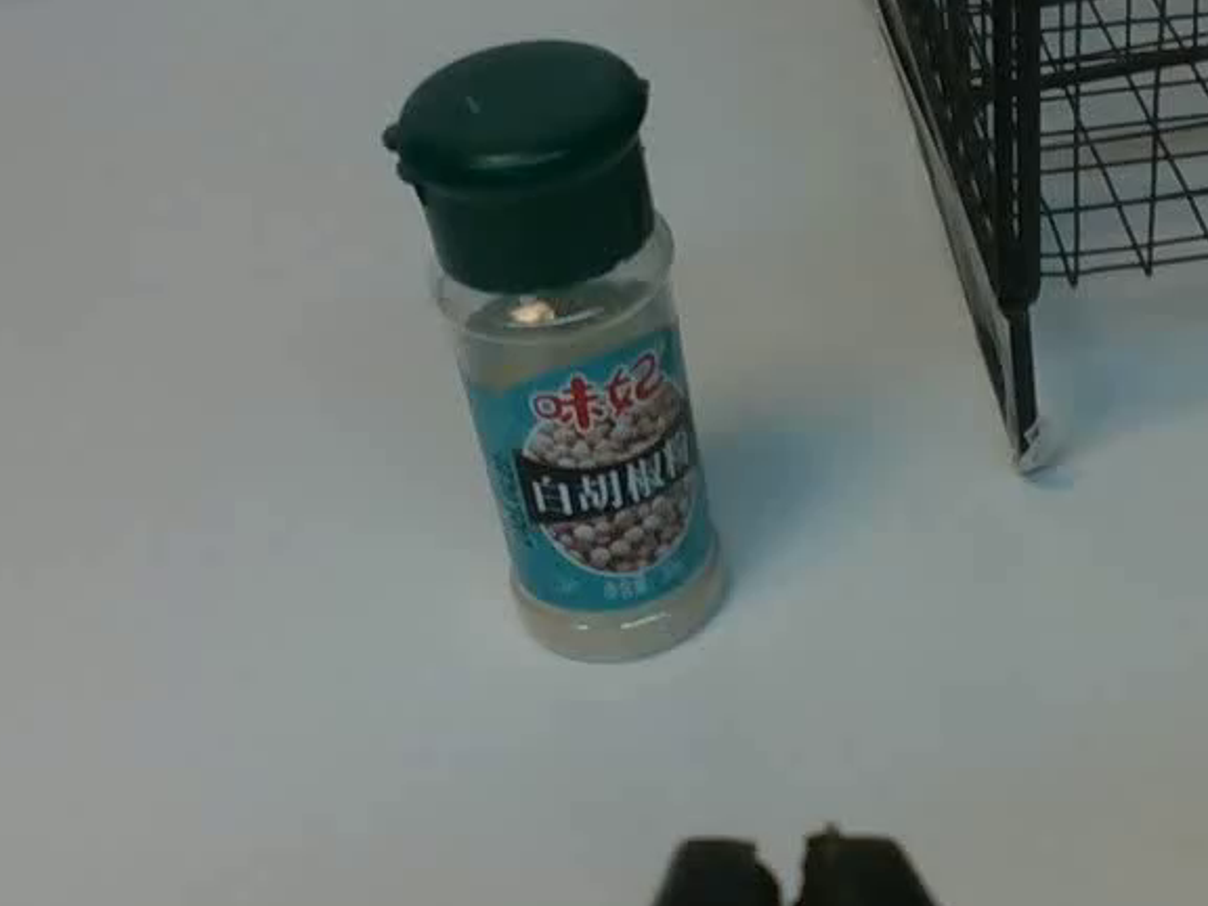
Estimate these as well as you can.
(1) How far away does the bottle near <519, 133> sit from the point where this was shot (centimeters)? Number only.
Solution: 27.5
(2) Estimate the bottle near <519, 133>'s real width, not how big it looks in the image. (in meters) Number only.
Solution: 0.035
